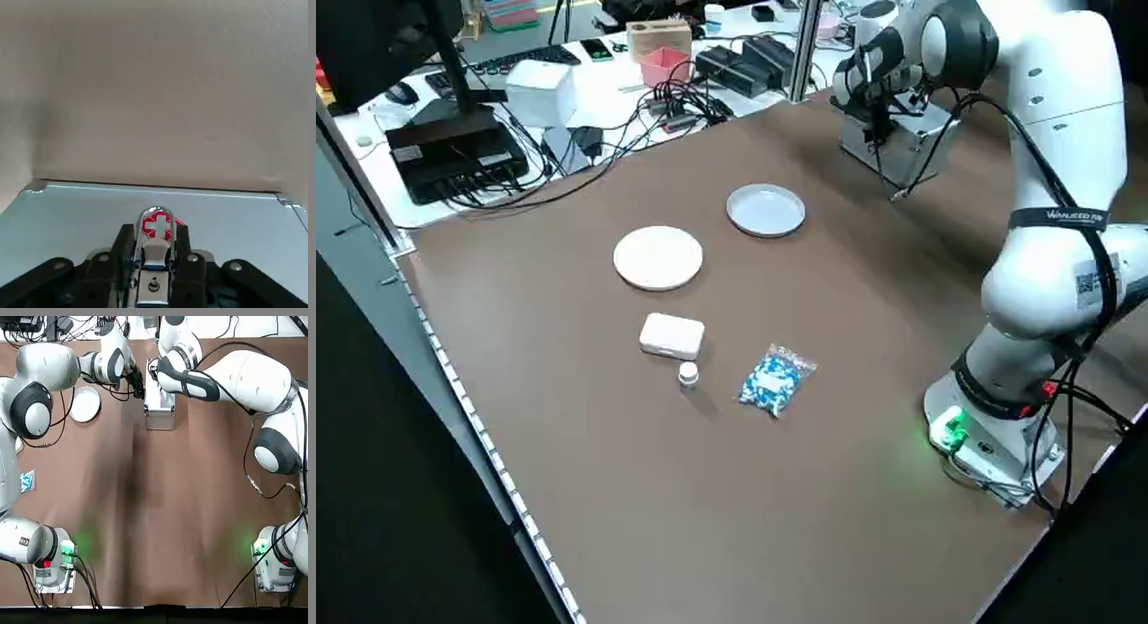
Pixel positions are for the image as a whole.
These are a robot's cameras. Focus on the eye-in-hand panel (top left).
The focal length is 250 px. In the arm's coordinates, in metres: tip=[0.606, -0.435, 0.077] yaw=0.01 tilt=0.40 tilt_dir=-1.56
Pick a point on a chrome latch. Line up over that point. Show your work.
Chrome latch: at (156, 221)
Where the gripper would land: (156, 238)
Offset right in the image ≈ -0.002 m
Offset up in the image ≈ -0.010 m, ignoring height (the point only appears above the landing spot because of the viewpoint)
Image right, in the arm's axes = (cos(yaw), sin(yaw)) = (cos(0.01), sin(0.01)) = (1.000, 0.010)
Image up, in the arm's axes = (-sin(yaw), cos(yaw)) = (-0.010, 1.000)
Move = offset right × image right + offset up × image up = -0.002 × (1.000, 0.010) + (-0.010) × (-0.010, 1.000) = (-0.002, -0.010) m
Goal = tip + move = (0.606, -0.435) + (-0.002, -0.010) = (0.604, -0.445) m
Distance to move = √((-0.002)² + (-0.010)²) = 0.010 m
Lined up before moving (within 0.02 m)? 0.010 < 0.02, so yes
